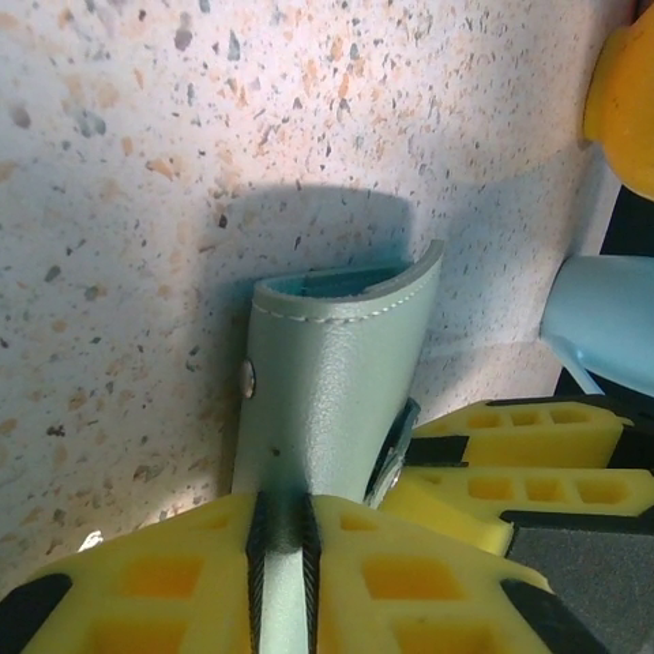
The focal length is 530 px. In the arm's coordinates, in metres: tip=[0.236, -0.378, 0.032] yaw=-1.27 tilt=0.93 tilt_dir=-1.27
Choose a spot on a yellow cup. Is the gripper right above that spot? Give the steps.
Yellow cup: pixel (649, 112)
Going straight down, the gripper lands at: (280, 518)
Error right in the picture ≈ 0.241 m
Error up in the picture ≈ 0.051 m
Picture right, in the arm's axes = (cos(yaw), sin(yaw)) = (cos(-1.27), sin(-1.27)) = (0.296, -0.955)
Picture up, in the arm's axes = (-sin(yaw), cos(yaw)) = (0.955, 0.296)
Move = error right × picture right + error up × picture up = 0.241 × (0.296, -0.955) + 0.051 × (0.955, 0.296) = (0.120, -0.215) m
Target = tip + move = (0.236, -0.378) + (0.120, -0.215) = (0.356, -0.593) m
Length of the move = √(0.120² + (-0.215)²) = 0.246 m
Lined up (within 0.02 m)? 0.246 ≥ 0.02, so no
